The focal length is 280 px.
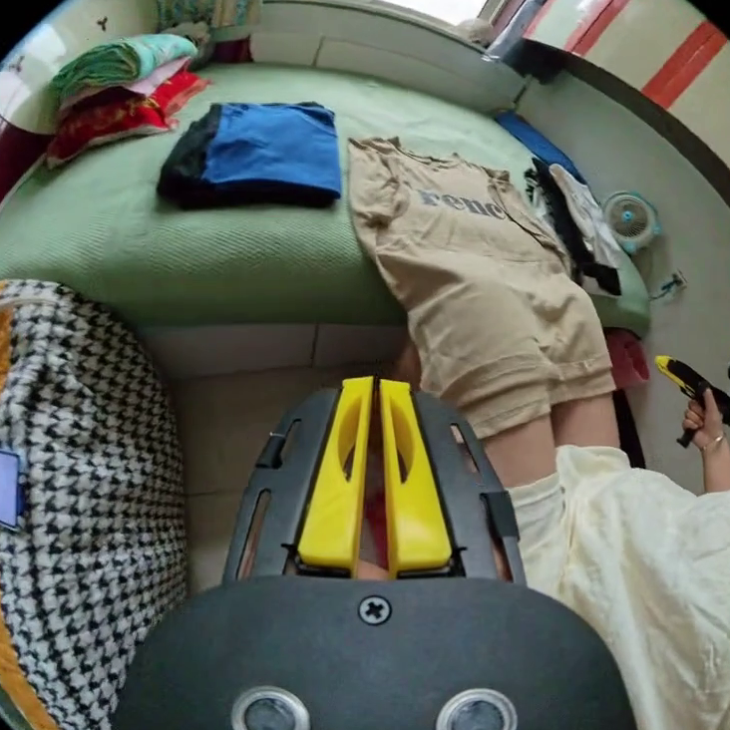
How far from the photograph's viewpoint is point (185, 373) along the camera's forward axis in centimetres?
51.8

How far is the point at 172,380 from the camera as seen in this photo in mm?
525

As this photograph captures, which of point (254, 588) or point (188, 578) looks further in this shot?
point (188, 578)

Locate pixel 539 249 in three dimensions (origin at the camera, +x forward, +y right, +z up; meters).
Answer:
(0.460, 0.332, 0.233)

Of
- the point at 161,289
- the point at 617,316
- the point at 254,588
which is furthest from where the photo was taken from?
the point at 617,316

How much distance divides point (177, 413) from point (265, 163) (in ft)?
1.620

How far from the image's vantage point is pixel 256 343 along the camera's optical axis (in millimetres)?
472

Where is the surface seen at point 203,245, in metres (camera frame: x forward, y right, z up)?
(0.289, -0.190, 0.144)

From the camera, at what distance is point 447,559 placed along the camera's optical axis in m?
0.056

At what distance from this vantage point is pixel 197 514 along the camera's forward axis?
457mm

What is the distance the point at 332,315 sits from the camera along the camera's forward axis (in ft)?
1.308

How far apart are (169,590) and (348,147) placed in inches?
31.36

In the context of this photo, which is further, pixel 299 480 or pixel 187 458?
pixel 187 458

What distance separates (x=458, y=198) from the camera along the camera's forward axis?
465 millimetres

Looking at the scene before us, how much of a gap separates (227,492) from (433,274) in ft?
1.757

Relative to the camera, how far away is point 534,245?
46.1 centimetres

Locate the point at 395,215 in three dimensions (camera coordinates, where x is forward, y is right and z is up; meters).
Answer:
(0.384, 0.042, 0.221)

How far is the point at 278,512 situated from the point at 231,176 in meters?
0.407

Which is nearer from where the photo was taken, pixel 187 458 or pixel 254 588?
pixel 254 588

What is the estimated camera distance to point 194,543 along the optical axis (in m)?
0.430

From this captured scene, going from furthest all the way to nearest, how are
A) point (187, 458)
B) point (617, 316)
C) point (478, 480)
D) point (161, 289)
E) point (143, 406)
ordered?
point (617, 316), point (187, 458), point (143, 406), point (161, 289), point (478, 480)

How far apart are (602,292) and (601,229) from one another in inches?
6.94

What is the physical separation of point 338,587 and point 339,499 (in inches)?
1.08
